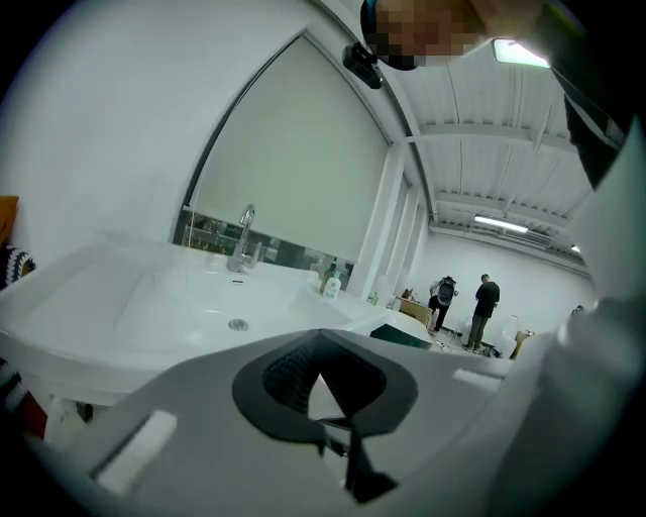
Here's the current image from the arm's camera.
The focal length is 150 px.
**Question:** Quick one: depth of the surface at (264, 126)? Roughly is fine.
**Answer:** 0.7 meters

**Question:** Depth to the surface at (423, 212), please. Roughly is fine.
**Answer:** 2.8 meters

**Question:** Not the pixel distance, the real one: how far is the surface at (400, 242) from the surface at (396, 254)? Roughly is fine.
**Answer:** 0.2 meters

**Question:** What distance separates the surface at (291, 267) from the surface at (428, 298)? Roughly is fine.
**Answer:** 4.0 meters

